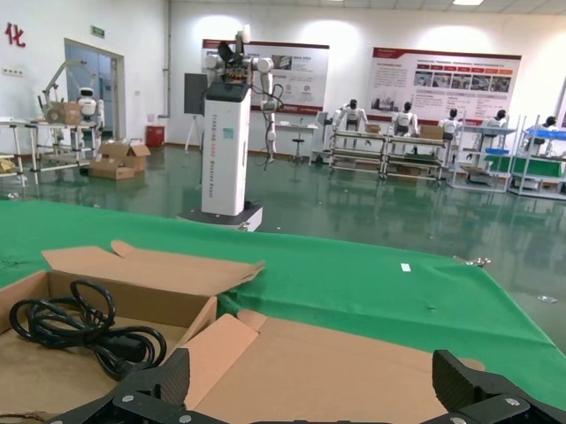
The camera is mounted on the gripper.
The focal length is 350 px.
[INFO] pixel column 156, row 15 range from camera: 6.58 m.
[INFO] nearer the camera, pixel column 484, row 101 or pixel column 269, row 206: Pixel column 269, row 206.
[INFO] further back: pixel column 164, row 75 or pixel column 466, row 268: Pixel column 164, row 75.
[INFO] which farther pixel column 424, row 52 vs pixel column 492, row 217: Pixel column 424, row 52.
